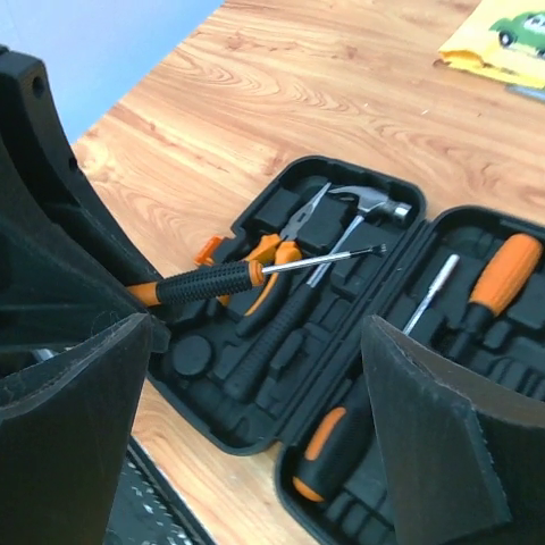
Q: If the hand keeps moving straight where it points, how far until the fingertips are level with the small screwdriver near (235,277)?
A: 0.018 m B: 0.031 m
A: B
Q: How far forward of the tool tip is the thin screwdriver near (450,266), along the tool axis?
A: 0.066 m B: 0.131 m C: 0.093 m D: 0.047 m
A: B
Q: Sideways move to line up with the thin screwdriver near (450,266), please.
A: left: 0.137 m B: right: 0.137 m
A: B
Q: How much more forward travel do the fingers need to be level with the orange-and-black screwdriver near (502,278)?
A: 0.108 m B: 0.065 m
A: A
